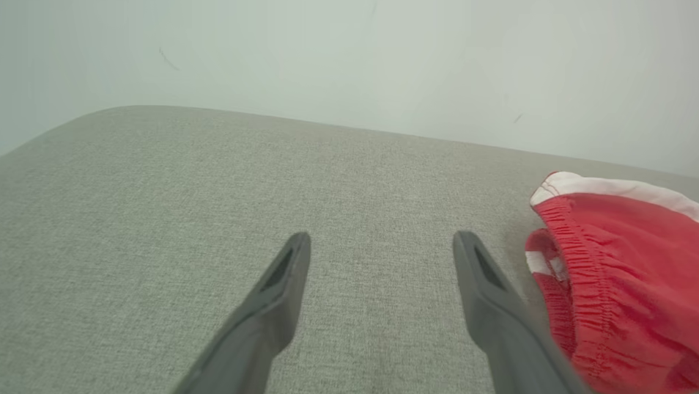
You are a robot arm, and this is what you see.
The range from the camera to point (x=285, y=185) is 12in.
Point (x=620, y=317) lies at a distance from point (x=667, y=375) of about 2in.
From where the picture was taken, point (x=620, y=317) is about 6in away.
